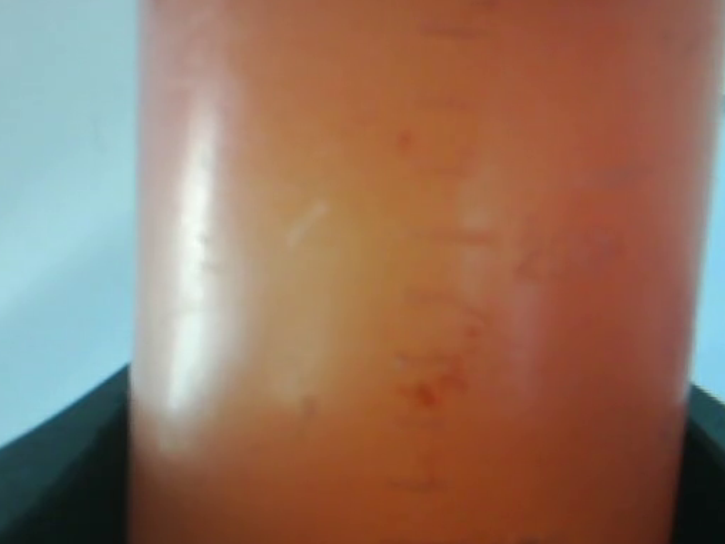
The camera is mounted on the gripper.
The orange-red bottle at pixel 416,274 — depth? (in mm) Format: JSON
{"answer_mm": 69}
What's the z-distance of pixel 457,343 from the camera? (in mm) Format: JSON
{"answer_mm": 70}
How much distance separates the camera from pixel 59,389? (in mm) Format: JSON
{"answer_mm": 462}
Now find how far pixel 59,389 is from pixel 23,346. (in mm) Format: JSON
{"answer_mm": 35}
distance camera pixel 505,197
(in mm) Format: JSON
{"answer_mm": 68}
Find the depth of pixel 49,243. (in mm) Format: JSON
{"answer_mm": 451}
